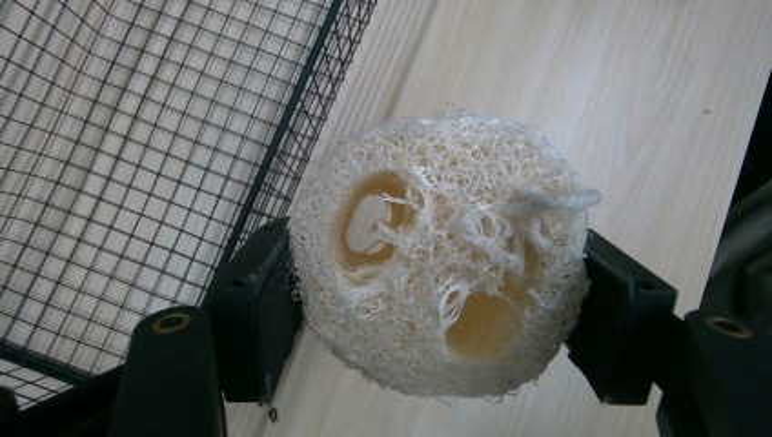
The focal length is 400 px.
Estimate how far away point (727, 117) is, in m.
0.248
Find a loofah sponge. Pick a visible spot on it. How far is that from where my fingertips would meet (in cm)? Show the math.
Where the fingertips would meet: pixel (419, 245), depth: about 11.4 cm
Loofah sponge: pixel (443, 299), depth: about 7.6 cm
Ahead = object depth - fingertip depth = 7.6 - 11.4 = -3.8 cm
Right of the fingertips: about 0.1 cm
Down from the fingertips: about 0.8 cm
Distance = sqrt(ahead^2 + right^2 + down^2) = sqrt((-3.8)^2 + 0.1^2 + 0.8^2) = 3.9 cm
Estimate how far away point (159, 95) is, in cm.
23.4
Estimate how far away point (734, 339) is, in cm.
6.1
